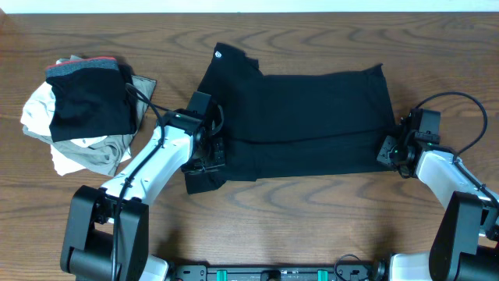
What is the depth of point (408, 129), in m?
0.745
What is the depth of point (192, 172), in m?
0.784
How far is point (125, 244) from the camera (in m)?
0.432
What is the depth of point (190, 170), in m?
0.780
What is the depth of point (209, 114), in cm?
70.9
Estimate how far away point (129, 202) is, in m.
0.442
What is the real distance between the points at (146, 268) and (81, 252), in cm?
16.2
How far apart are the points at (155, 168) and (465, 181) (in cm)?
44.8
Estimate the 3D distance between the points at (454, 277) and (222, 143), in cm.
49.4
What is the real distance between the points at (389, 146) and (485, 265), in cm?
42.0
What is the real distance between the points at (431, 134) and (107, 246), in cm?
61.6
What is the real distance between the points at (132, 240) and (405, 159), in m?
0.509
